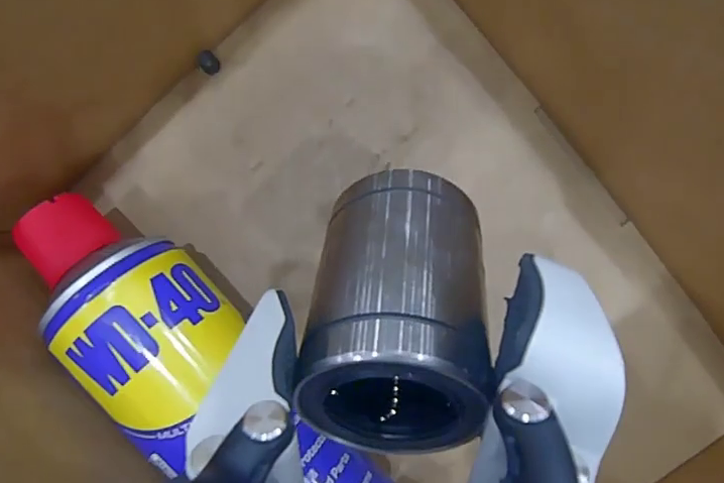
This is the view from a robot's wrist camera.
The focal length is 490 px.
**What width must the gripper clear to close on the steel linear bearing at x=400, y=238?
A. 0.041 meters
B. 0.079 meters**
A. 0.041 meters

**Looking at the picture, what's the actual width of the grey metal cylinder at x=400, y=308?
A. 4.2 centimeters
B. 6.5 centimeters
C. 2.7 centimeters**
A. 4.2 centimeters

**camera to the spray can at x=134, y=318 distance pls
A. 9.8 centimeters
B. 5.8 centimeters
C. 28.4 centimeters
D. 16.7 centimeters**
D. 16.7 centimeters

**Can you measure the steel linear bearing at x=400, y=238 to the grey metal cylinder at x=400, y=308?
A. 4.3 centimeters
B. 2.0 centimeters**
B. 2.0 centimeters

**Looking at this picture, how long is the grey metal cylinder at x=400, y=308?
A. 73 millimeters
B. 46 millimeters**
A. 73 millimeters

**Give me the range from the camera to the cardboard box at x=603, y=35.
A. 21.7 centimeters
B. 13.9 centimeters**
B. 13.9 centimeters

